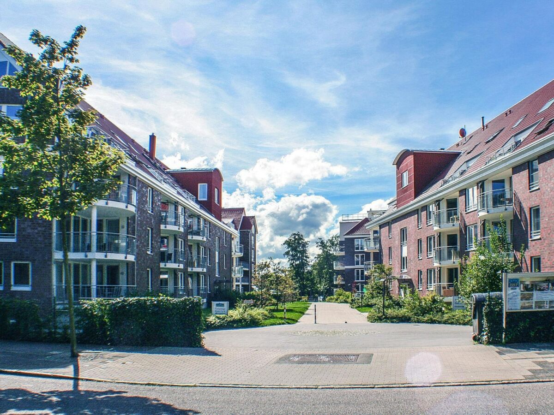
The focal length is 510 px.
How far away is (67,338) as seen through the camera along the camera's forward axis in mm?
14492

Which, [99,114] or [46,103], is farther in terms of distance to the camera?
[99,114]

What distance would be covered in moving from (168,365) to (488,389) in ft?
21.7

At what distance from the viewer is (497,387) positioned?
28.8 ft

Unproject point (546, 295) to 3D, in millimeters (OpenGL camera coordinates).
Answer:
(6673, -2186, -12523)

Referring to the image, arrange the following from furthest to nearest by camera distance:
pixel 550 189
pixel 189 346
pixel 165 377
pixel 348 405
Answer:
pixel 550 189 → pixel 189 346 → pixel 165 377 → pixel 348 405

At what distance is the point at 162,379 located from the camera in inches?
393

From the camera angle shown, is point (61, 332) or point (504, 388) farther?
point (61, 332)

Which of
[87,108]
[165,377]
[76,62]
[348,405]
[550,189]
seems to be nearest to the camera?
[348,405]

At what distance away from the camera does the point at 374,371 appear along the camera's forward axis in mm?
10383

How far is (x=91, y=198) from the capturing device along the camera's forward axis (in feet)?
39.0

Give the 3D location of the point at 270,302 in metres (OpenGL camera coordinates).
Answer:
(-0.50, -7.05, -37.62)

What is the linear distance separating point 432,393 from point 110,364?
6981 mm

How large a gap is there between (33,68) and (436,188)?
2708 cm

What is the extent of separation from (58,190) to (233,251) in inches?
1690

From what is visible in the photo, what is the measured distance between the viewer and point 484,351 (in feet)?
39.0

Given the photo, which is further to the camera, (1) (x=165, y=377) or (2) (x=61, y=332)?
(2) (x=61, y=332)

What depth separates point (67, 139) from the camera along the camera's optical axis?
11.6 meters

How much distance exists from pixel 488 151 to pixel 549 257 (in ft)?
30.5

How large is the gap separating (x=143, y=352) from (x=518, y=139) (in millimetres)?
20831

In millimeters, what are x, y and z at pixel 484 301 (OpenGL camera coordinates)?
(5295, -2409, -12922)

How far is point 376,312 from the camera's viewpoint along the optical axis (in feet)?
89.3

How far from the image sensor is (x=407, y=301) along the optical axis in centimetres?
3041
